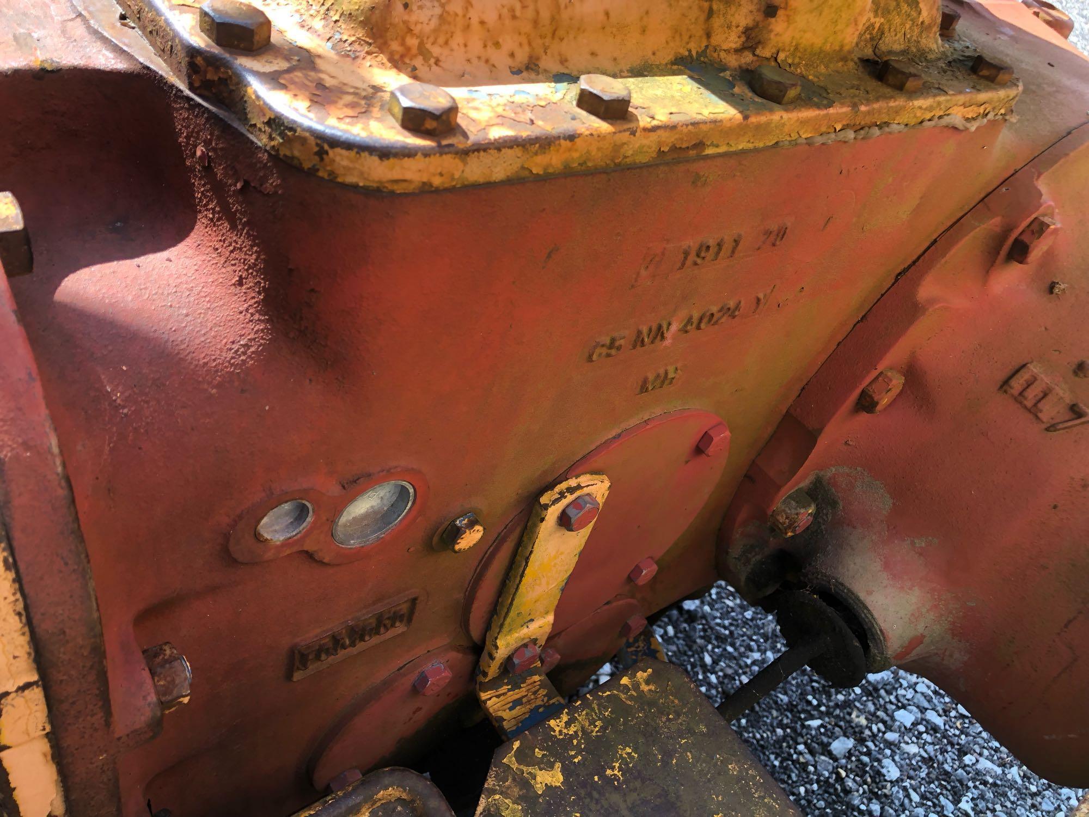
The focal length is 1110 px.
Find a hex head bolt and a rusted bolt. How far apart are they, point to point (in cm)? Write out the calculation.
Hex head bolt: at (423, 109), depth ≈ 35.4 cm
Rusted bolt: at (169, 674), depth ≈ 40.1 cm
Gap across the image ≈ 21.5 cm
Depth gap = 40.1 - 35.4 = 4.7 cm
Distance = √(gap across the image² + depth gap²) = √(21.5² + 4.7²) = 22.0 cm
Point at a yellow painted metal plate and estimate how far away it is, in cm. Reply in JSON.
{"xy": [539, 572], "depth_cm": 54.9}
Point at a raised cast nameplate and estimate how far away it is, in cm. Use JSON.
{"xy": [350, 638], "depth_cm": 49.5}
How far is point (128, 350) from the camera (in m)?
0.39
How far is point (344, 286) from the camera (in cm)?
38.5
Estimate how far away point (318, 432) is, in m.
0.41
